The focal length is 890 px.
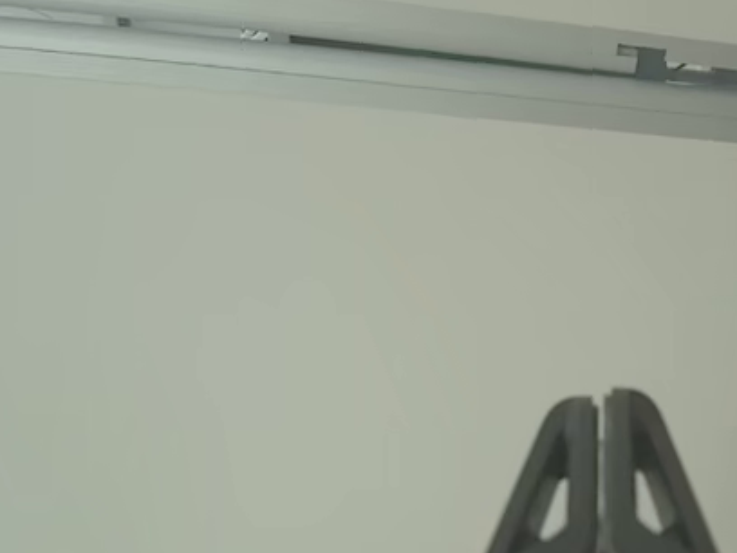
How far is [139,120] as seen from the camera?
0.747 m

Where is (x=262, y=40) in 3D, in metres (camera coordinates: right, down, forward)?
(-0.072, -0.171, 0.699)

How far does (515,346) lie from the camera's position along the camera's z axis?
76.4cm

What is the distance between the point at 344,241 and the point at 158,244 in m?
0.156

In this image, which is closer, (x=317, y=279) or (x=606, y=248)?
(x=606, y=248)

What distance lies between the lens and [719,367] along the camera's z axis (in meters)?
0.723

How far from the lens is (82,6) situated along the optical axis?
2.344 ft

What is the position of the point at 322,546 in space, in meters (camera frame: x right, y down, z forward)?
(-0.046, 0.280, 0.942)

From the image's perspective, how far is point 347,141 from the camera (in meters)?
0.712

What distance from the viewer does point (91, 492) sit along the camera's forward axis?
97.0cm

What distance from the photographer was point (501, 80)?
660 millimetres

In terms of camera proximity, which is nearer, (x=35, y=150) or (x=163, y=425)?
(x=35, y=150)

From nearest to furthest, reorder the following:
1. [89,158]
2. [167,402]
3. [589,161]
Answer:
[589,161] → [89,158] → [167,402]

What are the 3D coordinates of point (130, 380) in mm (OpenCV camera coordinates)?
(-209, 97, 882)

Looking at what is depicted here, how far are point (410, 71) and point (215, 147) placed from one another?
0.550 feet

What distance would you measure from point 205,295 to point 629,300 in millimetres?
362

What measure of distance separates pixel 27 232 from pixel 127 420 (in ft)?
0.649

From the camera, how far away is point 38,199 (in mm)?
806

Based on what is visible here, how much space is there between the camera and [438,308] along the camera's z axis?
76.6cm

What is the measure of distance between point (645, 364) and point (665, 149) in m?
0.196

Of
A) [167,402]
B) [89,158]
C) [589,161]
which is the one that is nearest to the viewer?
[589,161]

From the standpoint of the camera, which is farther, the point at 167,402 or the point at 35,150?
the point at 167,402

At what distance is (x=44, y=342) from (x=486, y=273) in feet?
1.341
